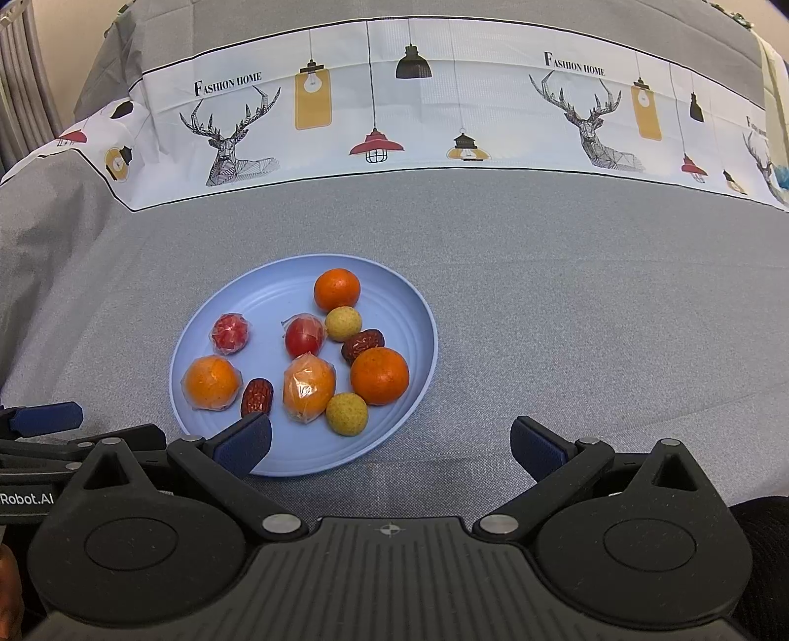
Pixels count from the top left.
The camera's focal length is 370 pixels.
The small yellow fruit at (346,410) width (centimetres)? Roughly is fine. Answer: 3 centimetres
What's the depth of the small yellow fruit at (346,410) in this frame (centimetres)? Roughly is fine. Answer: 22 centimetres
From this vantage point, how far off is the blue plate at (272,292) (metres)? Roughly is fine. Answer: 0.32 metres
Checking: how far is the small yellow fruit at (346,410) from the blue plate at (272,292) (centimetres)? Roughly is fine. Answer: 15 centimetres
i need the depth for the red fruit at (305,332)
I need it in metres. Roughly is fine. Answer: 0.26 metres
